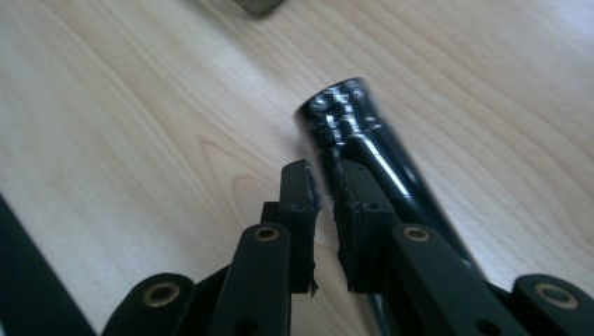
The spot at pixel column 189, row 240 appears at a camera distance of 155 mm.
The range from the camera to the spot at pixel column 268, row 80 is 174 mm.
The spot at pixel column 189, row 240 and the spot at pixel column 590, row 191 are 201 mm apart.
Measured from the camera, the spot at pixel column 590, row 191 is 149 mm away.
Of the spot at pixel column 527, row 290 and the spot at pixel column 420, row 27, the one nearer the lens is the spot at pixel column 527, row 290.
